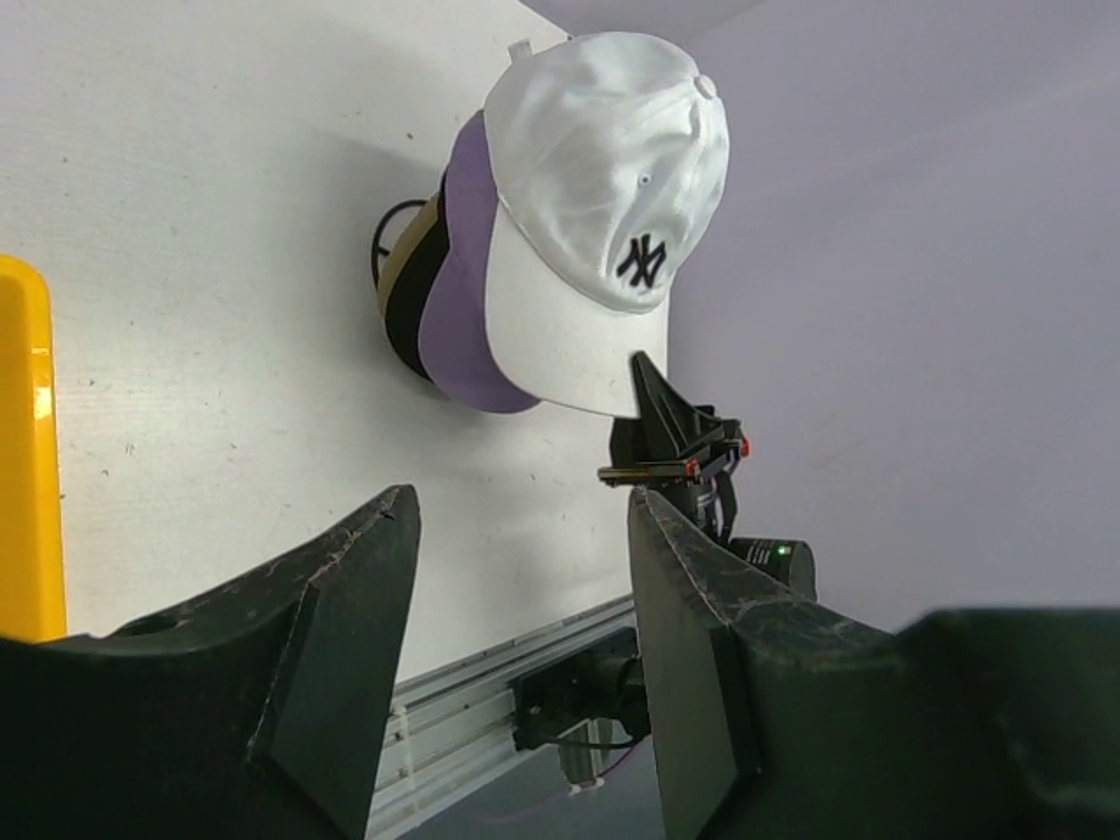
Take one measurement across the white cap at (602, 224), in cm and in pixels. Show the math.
Real size ≈ 15.3 cm
Opposite edges: (494, 226), (707, 223)
Apparent size = sqrt((707 - 494)^2 + (226 - 223)^2) = 213 px
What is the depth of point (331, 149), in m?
0.570
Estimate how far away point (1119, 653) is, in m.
0.033
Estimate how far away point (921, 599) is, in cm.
77.4
